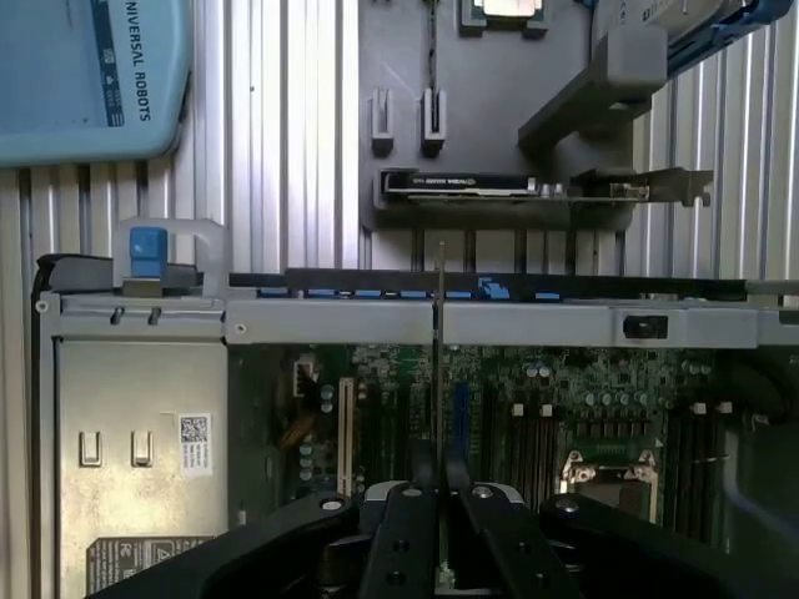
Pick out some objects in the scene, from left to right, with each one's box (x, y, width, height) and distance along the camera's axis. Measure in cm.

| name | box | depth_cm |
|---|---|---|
| light blue robot component | [0, 0, 191, 167] | 31.6 |
| open metal computer chassis | [32, 257, 767, 341] | 19.3 |
| light blue robot component | [130, 227, 39, 53] | 19.6 |
| green motherboard | [231, 344, 499, 198] | 36.0 |

